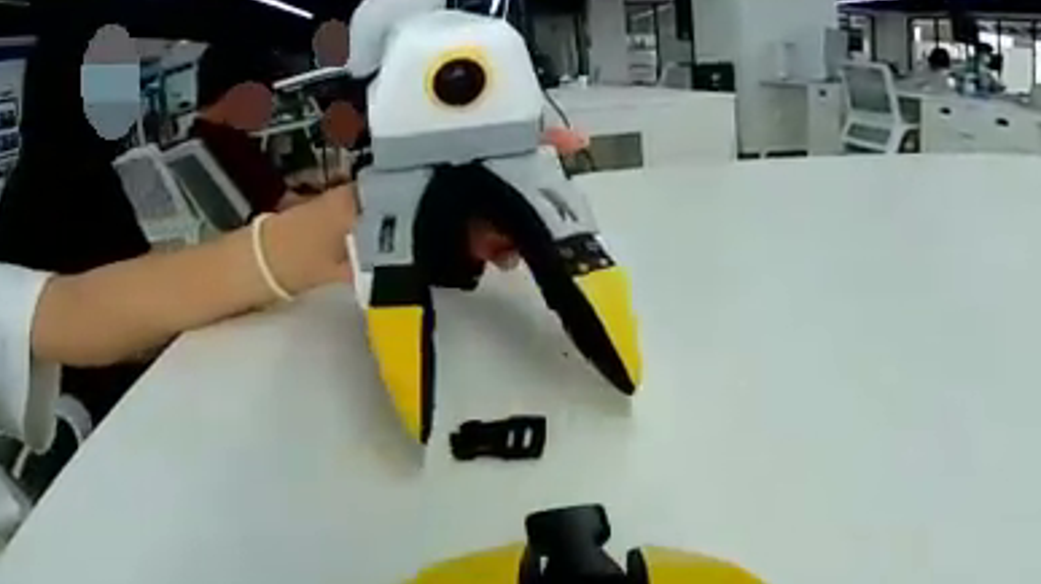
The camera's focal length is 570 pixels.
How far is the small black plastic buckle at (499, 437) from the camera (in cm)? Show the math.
True size ≈ 3.1 cm
Opposite edges: (450, 437), (544, 437)
Apparent size = 544 - 450 = 94 px
Depth = focal length × true size / apparent size = 570 × 3.1 / 94 = 18.8 cm
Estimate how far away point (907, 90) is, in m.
2.731
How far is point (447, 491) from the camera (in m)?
0.159
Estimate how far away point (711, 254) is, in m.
0.339
